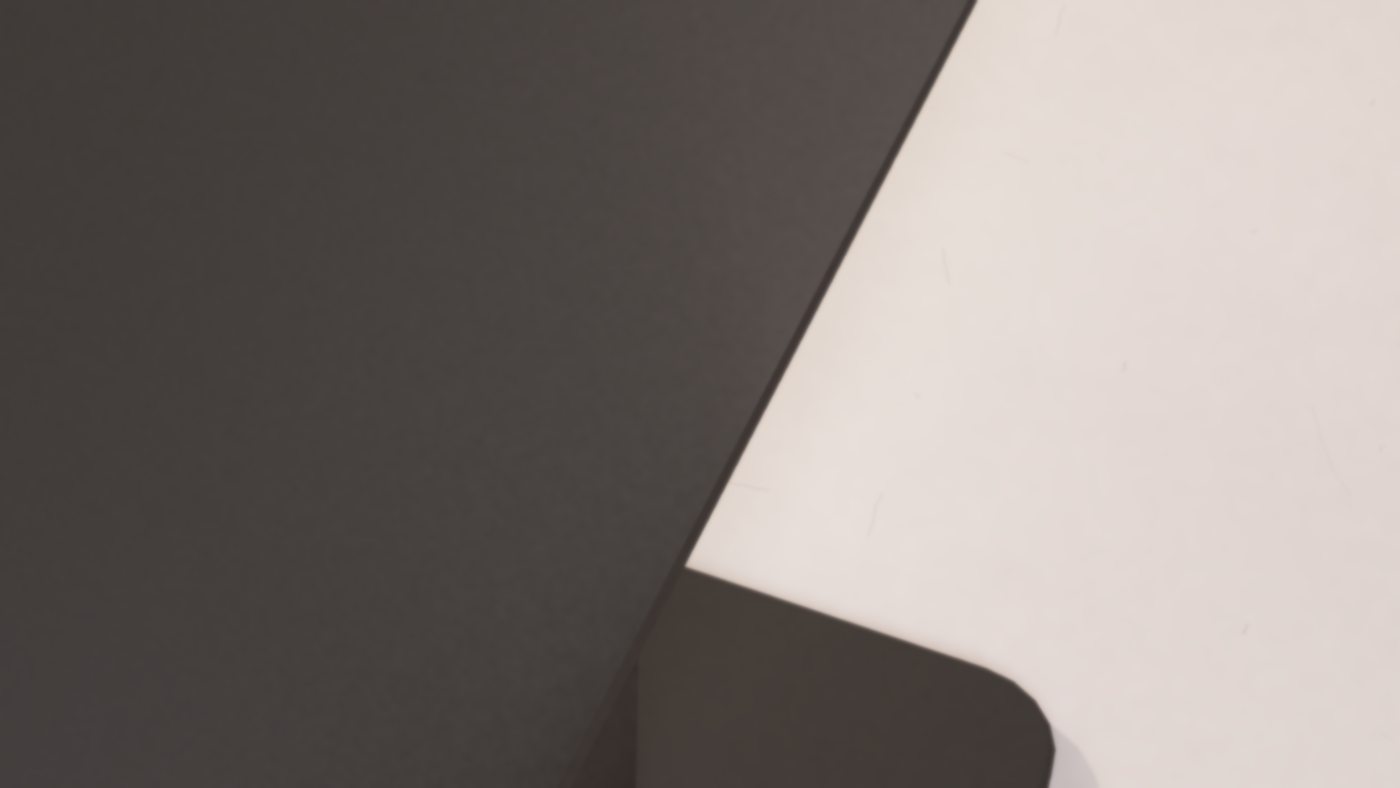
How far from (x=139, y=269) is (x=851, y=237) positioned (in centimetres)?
36.9

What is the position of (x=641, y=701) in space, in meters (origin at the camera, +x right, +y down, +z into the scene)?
(-0.015, 0.079, 0.670)

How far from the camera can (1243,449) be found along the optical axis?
746mm

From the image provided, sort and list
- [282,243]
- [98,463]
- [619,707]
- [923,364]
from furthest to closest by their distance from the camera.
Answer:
1. [923,364]
2. [619,707]
3. [282,243]
4. [98,463]

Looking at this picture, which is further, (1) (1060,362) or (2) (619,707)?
(1) (1060,362)

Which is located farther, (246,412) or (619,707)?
(619,707)

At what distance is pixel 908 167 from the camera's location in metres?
0.820

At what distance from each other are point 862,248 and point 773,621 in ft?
0.501

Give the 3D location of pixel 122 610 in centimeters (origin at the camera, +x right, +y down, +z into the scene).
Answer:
(-6.5, 2.4, 29.3)

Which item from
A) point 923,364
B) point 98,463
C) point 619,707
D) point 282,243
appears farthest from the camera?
point 923,364

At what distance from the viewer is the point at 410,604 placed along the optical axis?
1.280ft

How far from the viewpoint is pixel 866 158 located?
0.613 meters

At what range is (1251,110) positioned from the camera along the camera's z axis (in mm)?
843

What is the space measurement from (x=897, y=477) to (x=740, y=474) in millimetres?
44

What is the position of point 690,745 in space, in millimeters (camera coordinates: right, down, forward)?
(-2, 89, 662)

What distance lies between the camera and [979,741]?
0.665m

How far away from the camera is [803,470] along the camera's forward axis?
736 millimetres

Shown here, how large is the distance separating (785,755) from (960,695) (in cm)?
5.0

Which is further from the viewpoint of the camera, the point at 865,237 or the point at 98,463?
the point at 865,237

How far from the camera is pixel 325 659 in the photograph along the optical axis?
0.362 meters

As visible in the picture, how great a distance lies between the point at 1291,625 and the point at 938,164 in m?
0.197

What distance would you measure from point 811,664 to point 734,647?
0.021m

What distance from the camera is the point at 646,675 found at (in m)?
0.676
